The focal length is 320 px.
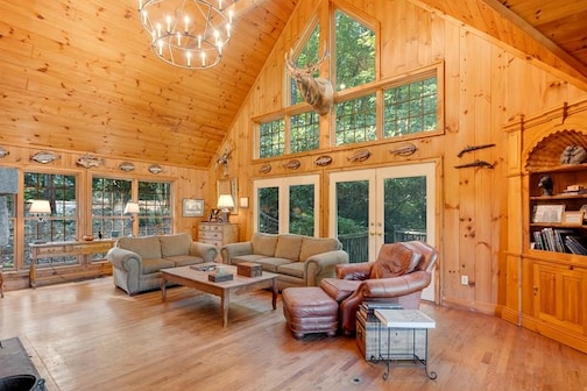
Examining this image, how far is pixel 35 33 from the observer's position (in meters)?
4.19

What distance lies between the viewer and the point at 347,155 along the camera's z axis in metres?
5.43

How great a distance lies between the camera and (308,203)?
596cm

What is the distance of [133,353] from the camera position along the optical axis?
272 cm

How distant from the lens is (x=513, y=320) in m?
3.61

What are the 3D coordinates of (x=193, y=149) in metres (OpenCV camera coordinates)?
(-2.25, -1.02, 7.20)

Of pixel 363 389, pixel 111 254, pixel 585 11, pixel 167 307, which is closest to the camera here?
pixel 363 389

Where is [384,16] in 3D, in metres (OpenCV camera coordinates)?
(1.40, -2.75, 5.20)

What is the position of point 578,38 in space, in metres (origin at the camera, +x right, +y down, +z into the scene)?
(2.53, -1.39, 3.06)

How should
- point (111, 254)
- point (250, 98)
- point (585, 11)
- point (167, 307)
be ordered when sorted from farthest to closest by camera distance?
point (250, 98)
point (111, 254)
point (167, 307)
point (585, 11)

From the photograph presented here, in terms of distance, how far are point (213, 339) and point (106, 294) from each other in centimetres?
251

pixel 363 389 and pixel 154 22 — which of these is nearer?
pixel 363 389

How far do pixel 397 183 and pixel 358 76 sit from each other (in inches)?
78.9

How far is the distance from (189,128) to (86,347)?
15.8 ft

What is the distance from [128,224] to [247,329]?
4.52m

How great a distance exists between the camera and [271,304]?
4.20 metres

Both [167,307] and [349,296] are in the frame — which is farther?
[167,307]

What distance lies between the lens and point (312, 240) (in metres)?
5.18

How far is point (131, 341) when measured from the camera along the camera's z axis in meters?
2.96

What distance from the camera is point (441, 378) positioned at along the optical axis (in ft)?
7.90

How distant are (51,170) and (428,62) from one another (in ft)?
20.8

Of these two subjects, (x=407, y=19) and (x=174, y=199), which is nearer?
(x=407, y=19)

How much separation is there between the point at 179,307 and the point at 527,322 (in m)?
4.01
